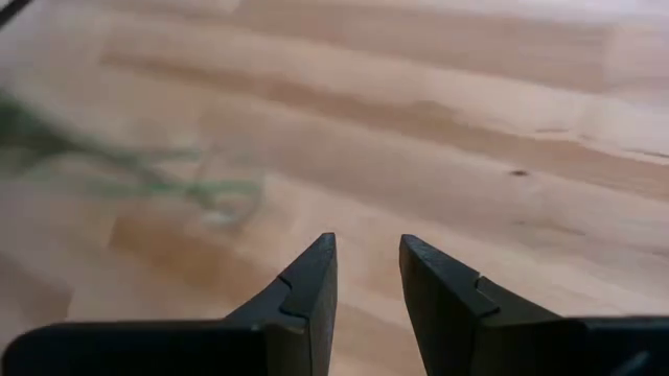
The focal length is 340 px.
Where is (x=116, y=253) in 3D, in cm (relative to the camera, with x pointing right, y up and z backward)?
(-16.6, -4.8, -24.8)

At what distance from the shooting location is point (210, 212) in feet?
0.74

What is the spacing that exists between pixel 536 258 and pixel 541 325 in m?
0.15

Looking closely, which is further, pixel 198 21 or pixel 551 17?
pixel 198 21

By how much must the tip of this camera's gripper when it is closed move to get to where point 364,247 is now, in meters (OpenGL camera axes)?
(0.003, -0.015, -0.085)

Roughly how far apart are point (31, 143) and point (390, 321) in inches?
12.79

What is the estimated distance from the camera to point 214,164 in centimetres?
22.8

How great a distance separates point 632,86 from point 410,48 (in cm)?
11.1

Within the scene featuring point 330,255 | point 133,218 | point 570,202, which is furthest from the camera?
point 133,218

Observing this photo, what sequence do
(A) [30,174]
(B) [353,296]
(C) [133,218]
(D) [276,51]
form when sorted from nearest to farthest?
(B) [353,296], (D) [276,51], (C) [133,218], (A) [30,174]

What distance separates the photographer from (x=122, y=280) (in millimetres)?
244

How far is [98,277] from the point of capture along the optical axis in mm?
251

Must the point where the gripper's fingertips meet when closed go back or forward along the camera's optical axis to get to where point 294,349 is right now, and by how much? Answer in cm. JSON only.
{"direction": "back", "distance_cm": 6.0}

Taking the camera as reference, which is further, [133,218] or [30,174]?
[30,174]

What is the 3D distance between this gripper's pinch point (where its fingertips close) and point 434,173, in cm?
9.0

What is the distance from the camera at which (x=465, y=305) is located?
0.06 meters

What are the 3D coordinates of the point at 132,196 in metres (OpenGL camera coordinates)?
(-0.154, -0.006, -0.247)

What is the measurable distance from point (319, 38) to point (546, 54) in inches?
5.06

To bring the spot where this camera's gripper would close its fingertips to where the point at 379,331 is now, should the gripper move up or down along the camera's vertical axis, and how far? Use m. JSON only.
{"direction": "down", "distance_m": 0.061}

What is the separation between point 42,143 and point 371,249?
0.953 feet

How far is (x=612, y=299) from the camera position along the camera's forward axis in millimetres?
158

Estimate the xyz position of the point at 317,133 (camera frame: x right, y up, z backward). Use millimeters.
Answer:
(-14, 34, -208)

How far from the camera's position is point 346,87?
0.671 ft

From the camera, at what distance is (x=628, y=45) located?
16.4cm

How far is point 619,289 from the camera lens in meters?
0.16

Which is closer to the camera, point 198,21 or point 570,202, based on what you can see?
point 570,202

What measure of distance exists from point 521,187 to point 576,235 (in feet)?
0.11
